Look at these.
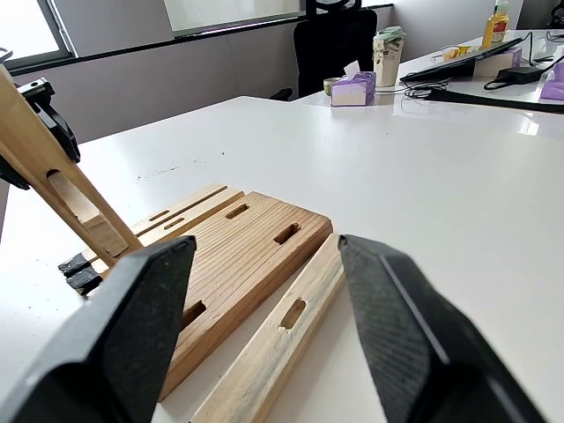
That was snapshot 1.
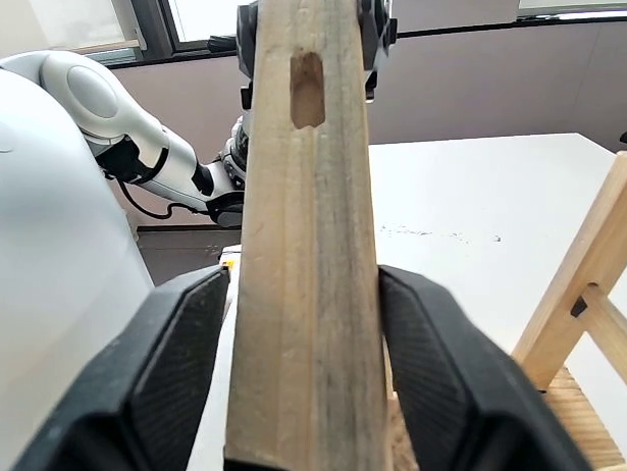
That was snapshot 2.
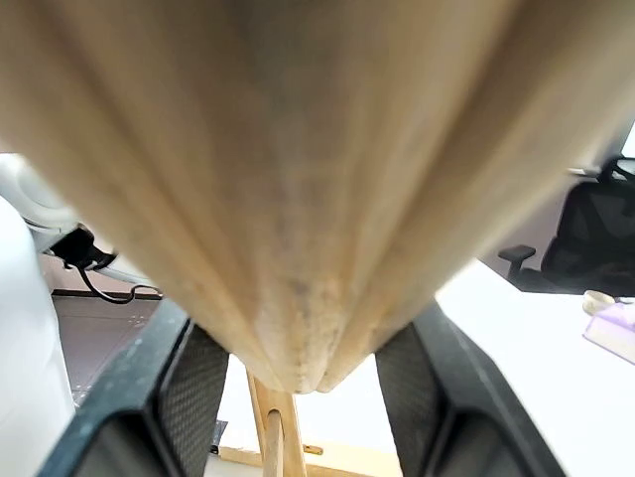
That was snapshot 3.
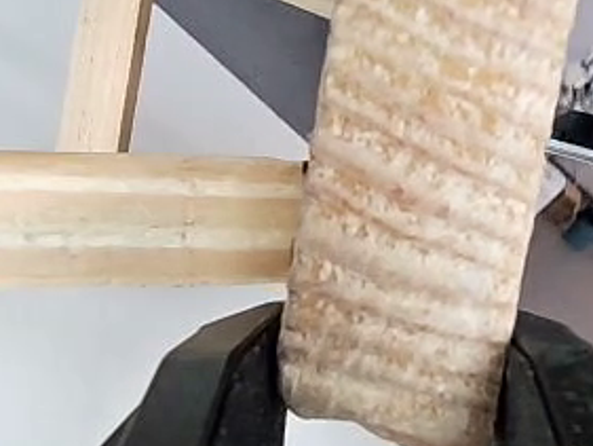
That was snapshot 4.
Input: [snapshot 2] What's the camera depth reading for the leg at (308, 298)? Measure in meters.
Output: 0.085 metres
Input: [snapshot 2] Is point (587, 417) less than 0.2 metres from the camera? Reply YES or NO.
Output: NO
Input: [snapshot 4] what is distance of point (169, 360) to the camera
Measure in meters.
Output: 0.078 metres
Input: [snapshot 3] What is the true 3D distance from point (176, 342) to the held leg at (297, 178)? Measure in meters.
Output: 0.044 metres
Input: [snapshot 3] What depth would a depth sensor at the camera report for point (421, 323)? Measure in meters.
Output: 0.065 metres
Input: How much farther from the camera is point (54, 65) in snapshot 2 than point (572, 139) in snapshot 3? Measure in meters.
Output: 0.220 metres
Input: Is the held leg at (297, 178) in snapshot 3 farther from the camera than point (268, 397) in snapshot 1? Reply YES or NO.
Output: NO
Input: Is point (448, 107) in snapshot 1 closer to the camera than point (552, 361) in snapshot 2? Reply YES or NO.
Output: NO
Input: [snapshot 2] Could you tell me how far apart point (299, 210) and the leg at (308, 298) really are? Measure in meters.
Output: 0.027 metres
